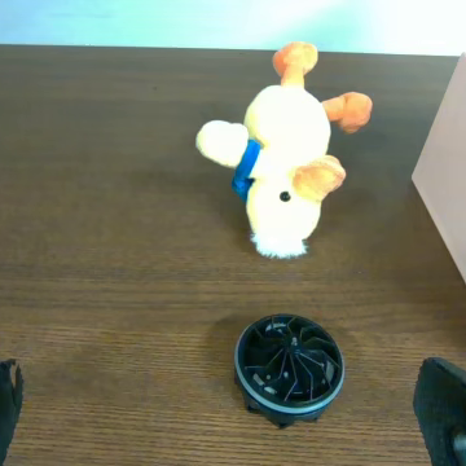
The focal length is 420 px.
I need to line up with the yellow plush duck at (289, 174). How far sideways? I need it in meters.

Right: 0.043 m

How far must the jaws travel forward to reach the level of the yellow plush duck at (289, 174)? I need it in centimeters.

18.2 cm

